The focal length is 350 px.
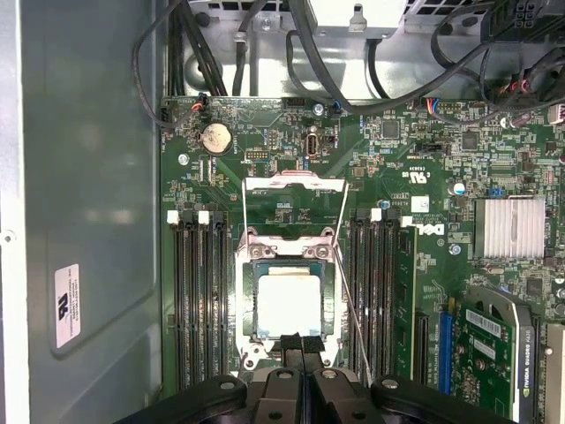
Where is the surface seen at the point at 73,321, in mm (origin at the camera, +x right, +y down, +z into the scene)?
(-88, 44, 145)

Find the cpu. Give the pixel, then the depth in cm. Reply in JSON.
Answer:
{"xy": [290, 305], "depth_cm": 24.7}

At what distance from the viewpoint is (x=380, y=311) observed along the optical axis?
0.255 metres

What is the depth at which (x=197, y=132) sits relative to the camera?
0.243 meters

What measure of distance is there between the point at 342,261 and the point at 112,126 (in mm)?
171

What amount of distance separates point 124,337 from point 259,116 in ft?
0.549

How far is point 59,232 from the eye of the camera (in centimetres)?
13.4

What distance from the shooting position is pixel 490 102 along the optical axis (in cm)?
25.0

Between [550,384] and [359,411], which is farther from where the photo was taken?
[550,384]

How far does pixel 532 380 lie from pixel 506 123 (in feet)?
0.571

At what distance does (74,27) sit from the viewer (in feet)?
0.462

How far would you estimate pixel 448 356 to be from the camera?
25.1 cm

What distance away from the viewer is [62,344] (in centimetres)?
13.7

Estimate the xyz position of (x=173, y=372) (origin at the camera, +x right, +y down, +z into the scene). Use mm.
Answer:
(-80, 114, 255)

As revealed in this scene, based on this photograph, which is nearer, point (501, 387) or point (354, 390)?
point (354, 390)

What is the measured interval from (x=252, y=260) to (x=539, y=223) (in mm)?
210

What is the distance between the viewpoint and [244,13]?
255 millimetres

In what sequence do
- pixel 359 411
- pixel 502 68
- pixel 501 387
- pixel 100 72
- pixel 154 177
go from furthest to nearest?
pixel 502 68 > pixel 154 177 > pixel 501 387 > pixel 100 72 > pixel 359 411
